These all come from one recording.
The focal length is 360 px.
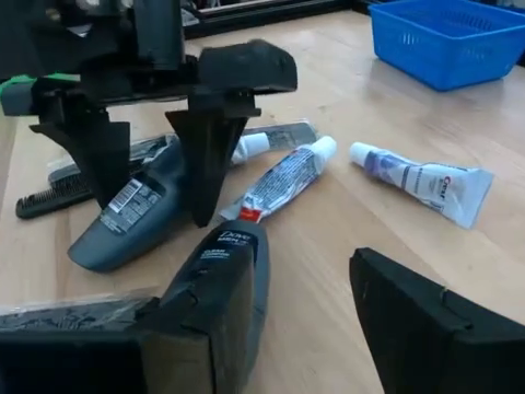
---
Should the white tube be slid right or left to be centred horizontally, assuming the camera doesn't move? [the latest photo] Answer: left
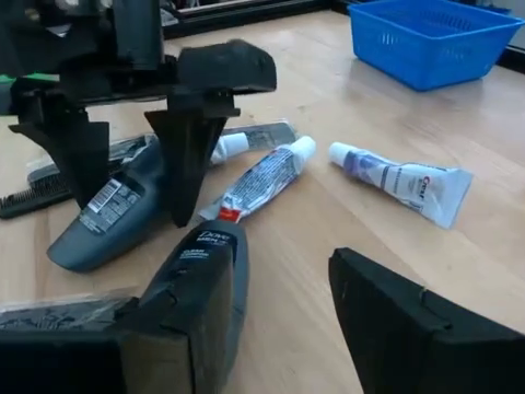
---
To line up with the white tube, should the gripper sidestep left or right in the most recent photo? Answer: right
